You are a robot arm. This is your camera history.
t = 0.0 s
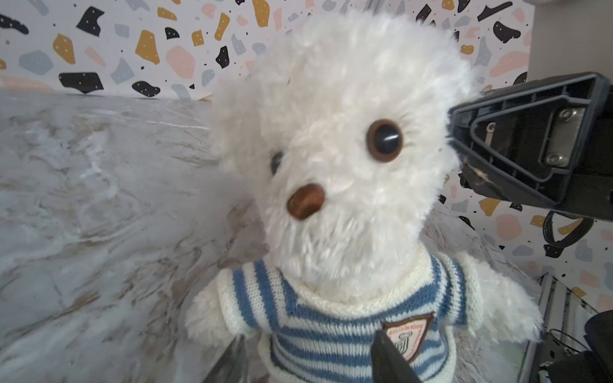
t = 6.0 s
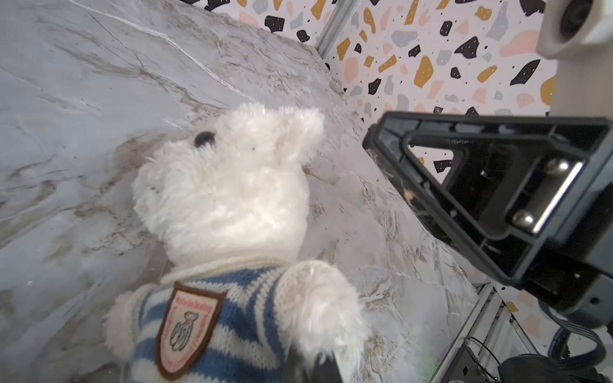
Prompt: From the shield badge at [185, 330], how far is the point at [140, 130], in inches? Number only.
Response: 10.3

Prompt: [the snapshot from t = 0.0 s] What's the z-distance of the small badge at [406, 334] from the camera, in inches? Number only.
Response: 5.7

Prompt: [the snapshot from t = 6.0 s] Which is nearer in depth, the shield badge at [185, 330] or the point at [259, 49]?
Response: shield badge at [185, 330]

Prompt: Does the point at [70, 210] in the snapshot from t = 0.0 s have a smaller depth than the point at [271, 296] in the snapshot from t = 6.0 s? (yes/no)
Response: No

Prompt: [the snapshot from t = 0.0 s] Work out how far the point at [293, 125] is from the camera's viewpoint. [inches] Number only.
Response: 4.8

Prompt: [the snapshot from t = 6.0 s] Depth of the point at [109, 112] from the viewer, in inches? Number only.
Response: 11.3

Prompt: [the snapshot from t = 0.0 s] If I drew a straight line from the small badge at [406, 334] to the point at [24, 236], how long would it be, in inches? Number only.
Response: 14.0

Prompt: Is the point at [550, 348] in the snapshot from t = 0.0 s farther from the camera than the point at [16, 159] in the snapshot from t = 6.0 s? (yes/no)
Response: Yes

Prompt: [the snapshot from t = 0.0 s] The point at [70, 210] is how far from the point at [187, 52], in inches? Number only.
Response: 15.4

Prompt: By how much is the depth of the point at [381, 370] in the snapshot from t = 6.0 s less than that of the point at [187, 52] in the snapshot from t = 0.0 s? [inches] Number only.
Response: 10.0

